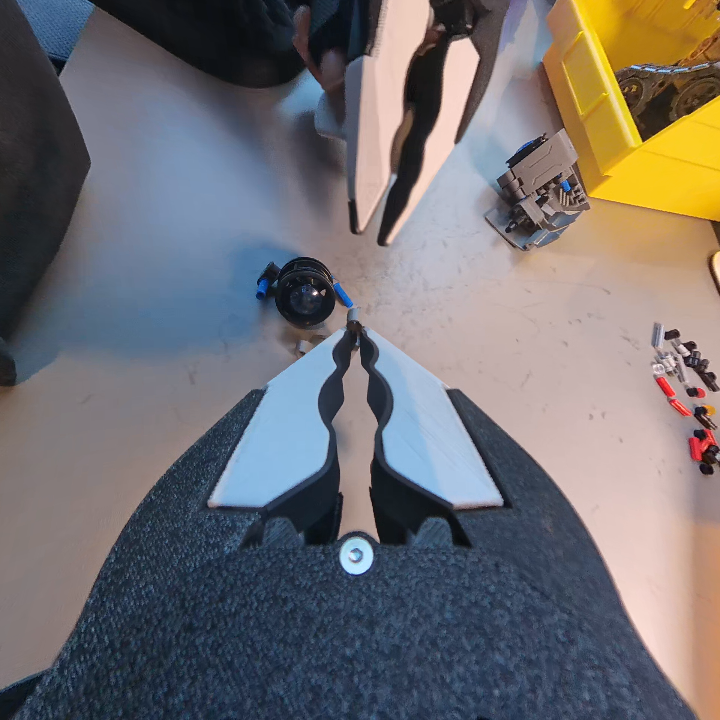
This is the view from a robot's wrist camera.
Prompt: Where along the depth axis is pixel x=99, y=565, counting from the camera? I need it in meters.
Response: It's about 0.123 m away.

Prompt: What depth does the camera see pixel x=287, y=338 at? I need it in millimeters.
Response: 171 mm.

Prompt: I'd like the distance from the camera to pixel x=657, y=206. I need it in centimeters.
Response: Somewhere near 29.9 cm.

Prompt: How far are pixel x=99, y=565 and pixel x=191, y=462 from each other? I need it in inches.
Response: Roughly 4.0 in.

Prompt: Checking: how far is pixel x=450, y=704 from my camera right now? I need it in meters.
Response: Depth: 0.037 m.

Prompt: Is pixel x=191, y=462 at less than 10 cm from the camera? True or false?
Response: true

